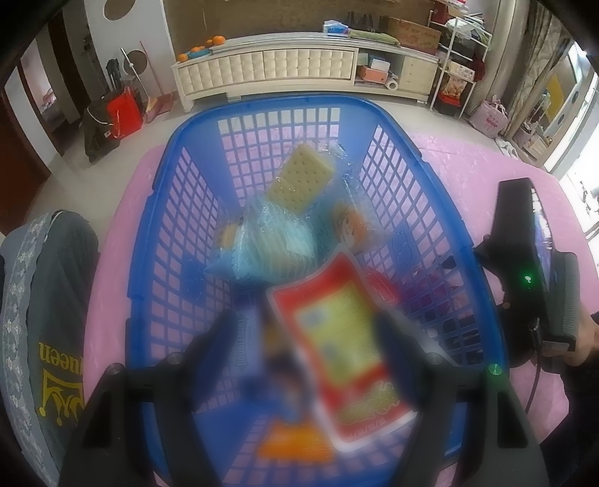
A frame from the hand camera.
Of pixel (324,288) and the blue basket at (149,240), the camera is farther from pixel (324,288).
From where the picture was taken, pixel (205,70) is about 96.0 cm away.
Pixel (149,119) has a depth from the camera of 118.0 cm.
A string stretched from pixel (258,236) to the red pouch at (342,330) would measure 9.6 cm.
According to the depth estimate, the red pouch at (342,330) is 15.2 cm from the camera.
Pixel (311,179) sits 20.1 cm from the camera.
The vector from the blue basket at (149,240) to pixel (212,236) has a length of 8.8 cm.
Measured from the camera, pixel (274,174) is 21.8 cm away.
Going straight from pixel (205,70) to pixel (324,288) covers 147.6 cm.
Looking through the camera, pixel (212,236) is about 19.0 cm away.
